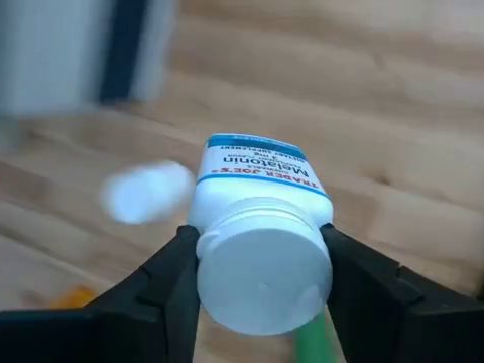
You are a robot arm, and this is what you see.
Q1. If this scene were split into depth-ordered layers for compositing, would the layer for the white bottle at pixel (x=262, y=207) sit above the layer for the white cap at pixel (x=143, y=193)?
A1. yes

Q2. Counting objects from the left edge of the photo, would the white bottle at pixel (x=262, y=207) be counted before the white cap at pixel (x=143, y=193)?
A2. no

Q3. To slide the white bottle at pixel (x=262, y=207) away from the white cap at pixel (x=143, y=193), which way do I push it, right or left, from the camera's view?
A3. right

